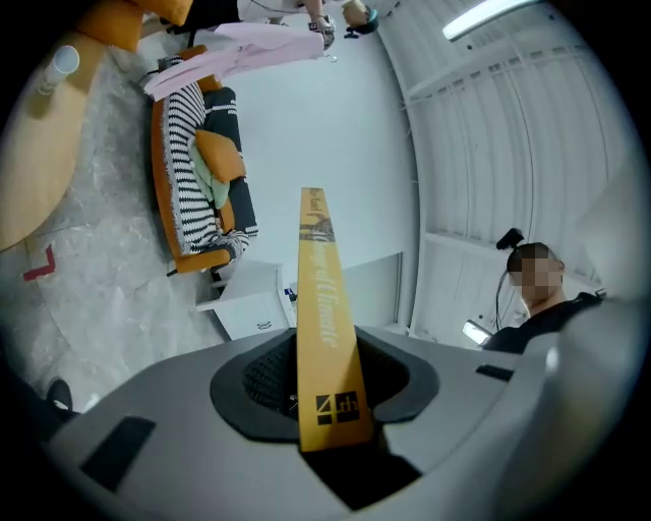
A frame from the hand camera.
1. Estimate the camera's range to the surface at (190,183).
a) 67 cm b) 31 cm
a
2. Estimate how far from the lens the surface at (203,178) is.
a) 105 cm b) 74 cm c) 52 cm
b
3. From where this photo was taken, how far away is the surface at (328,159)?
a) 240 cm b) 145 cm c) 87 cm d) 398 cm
b
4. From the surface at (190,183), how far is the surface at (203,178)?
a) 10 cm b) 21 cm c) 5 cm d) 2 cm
a
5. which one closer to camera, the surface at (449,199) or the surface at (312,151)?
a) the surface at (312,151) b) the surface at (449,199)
a
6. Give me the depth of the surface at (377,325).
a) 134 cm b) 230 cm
b
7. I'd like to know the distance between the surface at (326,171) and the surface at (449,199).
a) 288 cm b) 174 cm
b
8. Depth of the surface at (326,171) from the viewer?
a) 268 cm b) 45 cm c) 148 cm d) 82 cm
c
